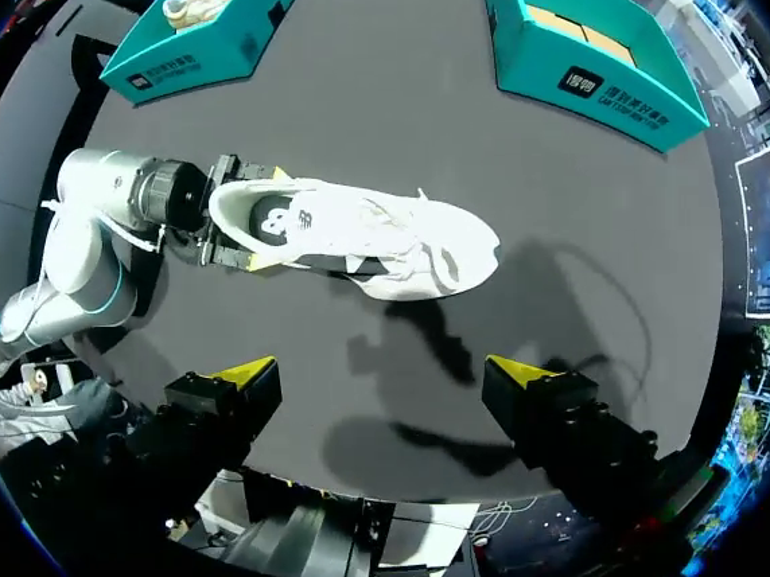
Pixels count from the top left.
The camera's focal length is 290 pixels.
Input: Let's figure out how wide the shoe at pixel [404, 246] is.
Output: Somewhere near 8.3cm.
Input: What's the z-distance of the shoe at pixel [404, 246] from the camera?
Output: Estimated at 24.5cm.
